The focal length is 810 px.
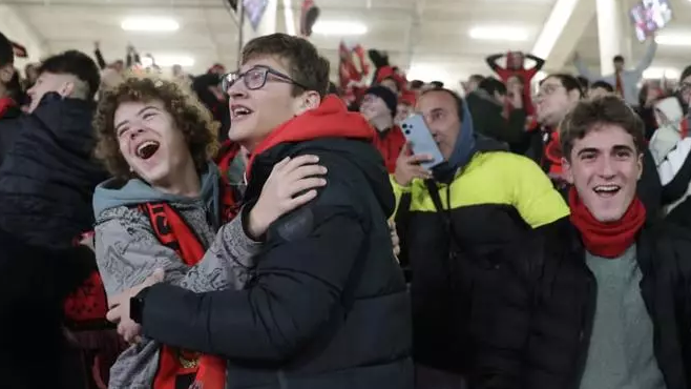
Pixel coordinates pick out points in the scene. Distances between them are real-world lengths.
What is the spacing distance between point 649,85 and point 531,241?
5.90 m

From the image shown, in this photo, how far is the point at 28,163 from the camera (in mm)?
3089

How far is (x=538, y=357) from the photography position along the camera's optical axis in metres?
2.29

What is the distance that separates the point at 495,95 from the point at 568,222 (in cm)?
407

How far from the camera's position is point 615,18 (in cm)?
1223

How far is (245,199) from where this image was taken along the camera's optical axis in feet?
6.16

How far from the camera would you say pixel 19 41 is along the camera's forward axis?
57.9 feet

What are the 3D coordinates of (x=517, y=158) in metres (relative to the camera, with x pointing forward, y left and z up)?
(3.62, -0.77, 0.16)

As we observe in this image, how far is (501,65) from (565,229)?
5060 mm

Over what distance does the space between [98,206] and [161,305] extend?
1.97ft

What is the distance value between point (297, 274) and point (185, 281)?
34 cm

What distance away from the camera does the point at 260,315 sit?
65.5 inches

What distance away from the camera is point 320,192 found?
1766 mm

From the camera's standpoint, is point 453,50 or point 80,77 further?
point 453,50

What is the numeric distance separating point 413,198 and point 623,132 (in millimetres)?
1290

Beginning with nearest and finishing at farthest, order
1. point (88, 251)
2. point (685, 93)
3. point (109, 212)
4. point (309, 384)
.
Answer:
point (309, 384) → point (109, 212) → point (88, 251) → point (685, 93)

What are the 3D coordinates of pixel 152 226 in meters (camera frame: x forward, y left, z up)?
(2.17, 0.51, -0.08)

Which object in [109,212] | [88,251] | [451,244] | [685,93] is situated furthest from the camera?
[685,93]

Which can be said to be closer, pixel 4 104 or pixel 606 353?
pixel 606 353

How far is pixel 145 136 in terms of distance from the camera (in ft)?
7.70

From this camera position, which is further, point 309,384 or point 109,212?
point 109,212

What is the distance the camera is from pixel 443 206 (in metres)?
3.54

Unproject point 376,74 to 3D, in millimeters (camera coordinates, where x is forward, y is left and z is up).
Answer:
(6463, -248, 958)
